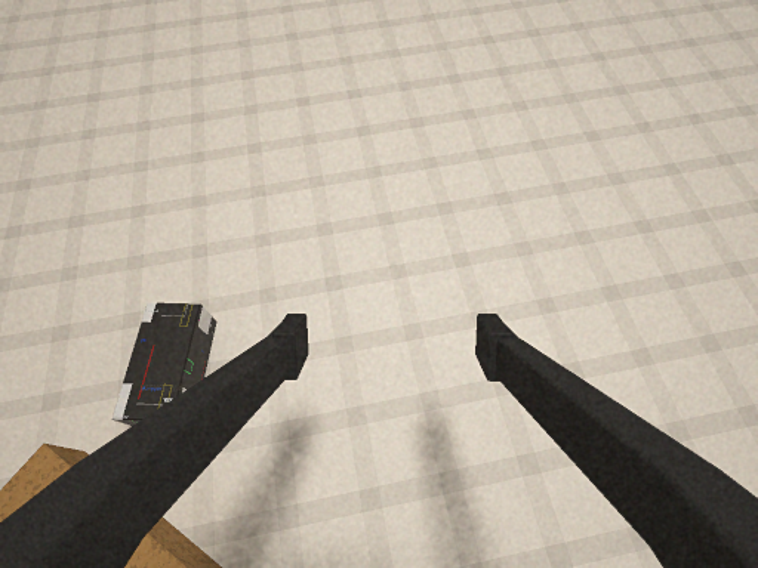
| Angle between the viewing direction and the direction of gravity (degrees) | 27° |
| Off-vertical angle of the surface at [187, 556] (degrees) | 0° |
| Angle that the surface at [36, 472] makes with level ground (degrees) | 0° |
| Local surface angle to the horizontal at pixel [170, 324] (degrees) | 0° |
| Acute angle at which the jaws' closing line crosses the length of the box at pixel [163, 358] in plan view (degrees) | 88° |
